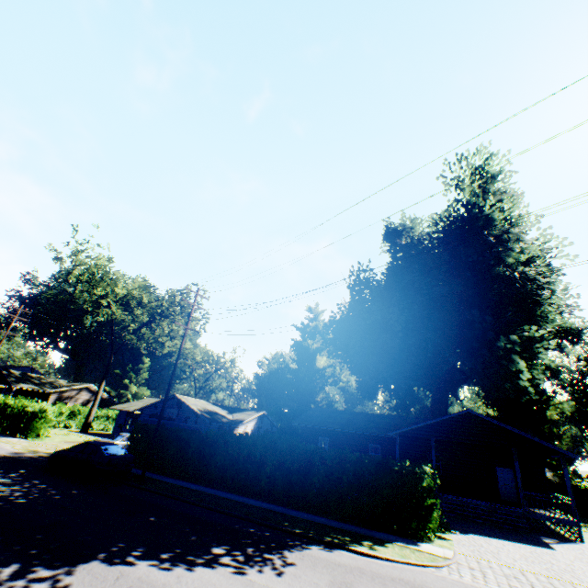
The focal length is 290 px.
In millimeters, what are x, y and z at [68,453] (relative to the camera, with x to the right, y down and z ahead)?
(-12311, 8700, 16047)

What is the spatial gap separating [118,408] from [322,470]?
37.1 metres

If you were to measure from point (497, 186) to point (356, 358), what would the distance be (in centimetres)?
2406

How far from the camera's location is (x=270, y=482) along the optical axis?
15.8m

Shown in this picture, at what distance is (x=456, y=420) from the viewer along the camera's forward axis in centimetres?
2172

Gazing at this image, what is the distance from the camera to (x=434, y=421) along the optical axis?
2180 cm

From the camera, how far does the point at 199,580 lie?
23.2ft

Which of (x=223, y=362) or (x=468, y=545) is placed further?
(x=223, y=362)

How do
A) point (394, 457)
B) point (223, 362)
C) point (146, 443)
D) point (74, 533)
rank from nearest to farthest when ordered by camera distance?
point (74, 533) → point (146, 443) → point (394, 457) → point (223, 362)

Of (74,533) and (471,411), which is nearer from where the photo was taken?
(74,533)

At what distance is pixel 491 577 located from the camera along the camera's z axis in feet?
31.9

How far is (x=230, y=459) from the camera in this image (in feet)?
57.2

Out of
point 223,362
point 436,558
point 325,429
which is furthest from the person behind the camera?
point 223,362

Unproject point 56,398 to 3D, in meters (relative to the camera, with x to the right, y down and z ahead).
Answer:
(-37.18, 16.33, 46.03)

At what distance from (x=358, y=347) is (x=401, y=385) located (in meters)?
7.86

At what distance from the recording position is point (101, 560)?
7.32 metres

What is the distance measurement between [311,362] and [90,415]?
1284 inches

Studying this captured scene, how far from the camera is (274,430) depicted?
42.0 m

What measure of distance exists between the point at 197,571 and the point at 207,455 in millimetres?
11360

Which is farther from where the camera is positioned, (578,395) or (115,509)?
(578,395)

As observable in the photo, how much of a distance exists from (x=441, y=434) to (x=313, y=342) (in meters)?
29.2

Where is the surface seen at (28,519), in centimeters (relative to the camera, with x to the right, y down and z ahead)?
(-825, 702, 915)

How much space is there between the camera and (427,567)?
32.3 ft
